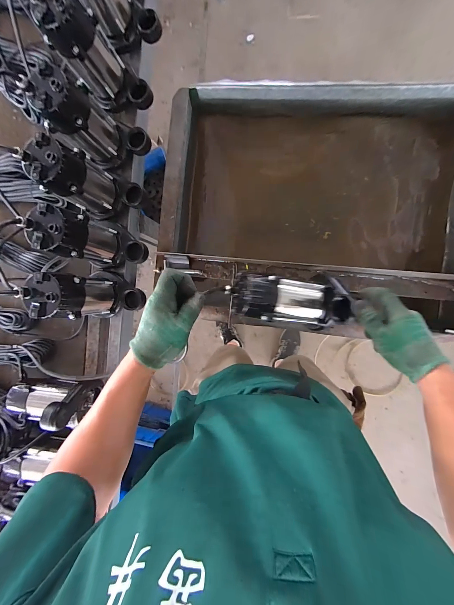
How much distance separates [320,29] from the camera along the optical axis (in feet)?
3.932

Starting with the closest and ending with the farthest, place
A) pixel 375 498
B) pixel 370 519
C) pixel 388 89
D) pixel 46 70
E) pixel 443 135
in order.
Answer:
pixel 370 519
pixel 375 498
pixel 46 70
pixel 388 89
pixel 443 135

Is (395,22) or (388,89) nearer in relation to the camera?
(388,89)

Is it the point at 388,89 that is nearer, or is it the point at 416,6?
the point at 388,89

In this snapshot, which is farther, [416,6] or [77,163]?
[416,6]

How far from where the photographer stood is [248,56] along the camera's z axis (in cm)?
132.4

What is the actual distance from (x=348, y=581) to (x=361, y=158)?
84.2cm

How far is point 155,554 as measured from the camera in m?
0.173

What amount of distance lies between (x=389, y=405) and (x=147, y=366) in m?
1.409

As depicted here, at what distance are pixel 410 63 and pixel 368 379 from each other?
1.538 meters

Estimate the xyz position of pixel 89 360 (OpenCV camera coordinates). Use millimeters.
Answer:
(-371, 155, 661)

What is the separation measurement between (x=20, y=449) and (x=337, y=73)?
1969mm

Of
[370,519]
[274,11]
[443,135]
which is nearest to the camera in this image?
[370,519]

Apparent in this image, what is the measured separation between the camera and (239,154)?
2.477 feet

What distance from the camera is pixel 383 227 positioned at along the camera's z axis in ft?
2.359

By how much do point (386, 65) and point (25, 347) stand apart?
1.907 metres

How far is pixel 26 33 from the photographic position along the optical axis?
61.7cm

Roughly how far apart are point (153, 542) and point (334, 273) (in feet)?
1.820

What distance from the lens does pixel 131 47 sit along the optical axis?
0.607 meters

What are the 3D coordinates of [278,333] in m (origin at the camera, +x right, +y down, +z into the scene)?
(0.277, 0.169, 1.326)

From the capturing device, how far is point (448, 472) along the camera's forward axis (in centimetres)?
31.7

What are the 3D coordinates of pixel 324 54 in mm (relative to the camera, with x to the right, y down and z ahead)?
(488, -1236, 1222)

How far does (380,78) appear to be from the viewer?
1222 mm
